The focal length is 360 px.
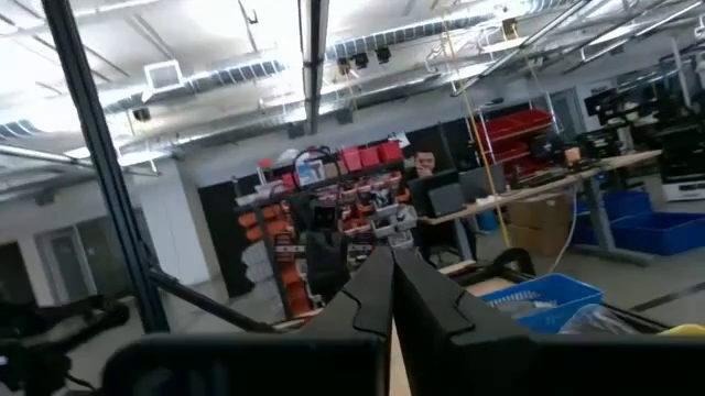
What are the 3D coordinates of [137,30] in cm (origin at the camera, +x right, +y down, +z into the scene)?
(-188.3, -148.5, 306.8)

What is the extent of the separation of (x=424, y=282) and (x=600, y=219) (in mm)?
3434

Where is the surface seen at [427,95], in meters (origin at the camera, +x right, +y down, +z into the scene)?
(0.976, -1.409, 4.734)

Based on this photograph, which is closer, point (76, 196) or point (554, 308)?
point (554, 308)

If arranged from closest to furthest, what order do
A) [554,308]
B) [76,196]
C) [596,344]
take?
[596,344]
[554,308]
[76,196]

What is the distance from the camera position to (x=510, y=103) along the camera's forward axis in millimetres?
4714

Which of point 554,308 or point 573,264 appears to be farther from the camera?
point 573,264

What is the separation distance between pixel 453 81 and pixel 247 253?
11.432 feet

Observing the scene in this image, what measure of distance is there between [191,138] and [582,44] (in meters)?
5.130

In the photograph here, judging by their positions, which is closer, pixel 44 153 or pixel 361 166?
pixel 361 166

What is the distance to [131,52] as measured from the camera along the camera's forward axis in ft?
10.838

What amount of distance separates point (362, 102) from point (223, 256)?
2.672 m

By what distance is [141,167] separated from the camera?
4.639 m

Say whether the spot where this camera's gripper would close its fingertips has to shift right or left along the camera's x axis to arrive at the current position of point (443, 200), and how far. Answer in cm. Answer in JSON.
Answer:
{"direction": "right", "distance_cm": 59.4}

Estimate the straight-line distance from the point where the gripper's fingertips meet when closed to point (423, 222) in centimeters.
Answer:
242.6

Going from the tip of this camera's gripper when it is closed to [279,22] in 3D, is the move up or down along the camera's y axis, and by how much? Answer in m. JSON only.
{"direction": "up", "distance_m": 1.777}

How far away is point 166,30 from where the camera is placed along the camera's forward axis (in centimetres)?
318.7

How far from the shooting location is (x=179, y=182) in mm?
4646

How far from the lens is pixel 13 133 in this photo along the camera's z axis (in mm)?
3524

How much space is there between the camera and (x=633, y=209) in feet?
10.378

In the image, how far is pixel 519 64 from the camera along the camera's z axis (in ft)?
15.469

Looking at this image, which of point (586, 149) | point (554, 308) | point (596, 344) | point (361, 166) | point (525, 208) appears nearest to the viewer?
point (596, 344)

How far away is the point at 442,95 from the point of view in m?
4.743

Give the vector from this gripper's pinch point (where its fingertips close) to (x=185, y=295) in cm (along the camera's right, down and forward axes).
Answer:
(-35.1, 17.1, 60.8)

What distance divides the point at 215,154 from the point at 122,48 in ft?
5.339

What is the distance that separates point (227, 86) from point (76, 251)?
2.690m

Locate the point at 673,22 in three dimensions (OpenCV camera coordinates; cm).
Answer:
(401.8, -225.5, 447.2)
